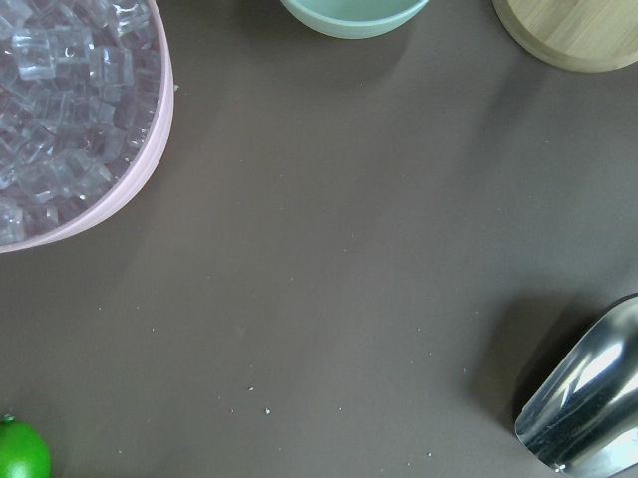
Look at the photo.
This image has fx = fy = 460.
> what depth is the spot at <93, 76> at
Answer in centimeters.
29.3 cm or so.
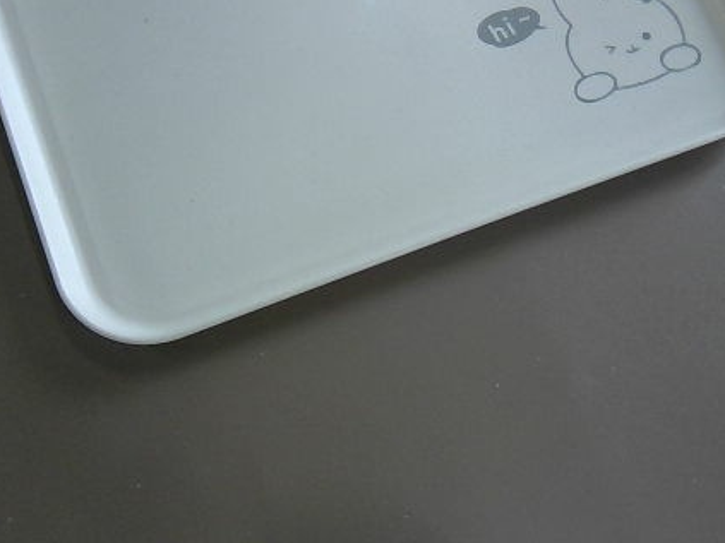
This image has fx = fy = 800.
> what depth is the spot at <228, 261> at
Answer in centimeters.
31.0 cm or so.
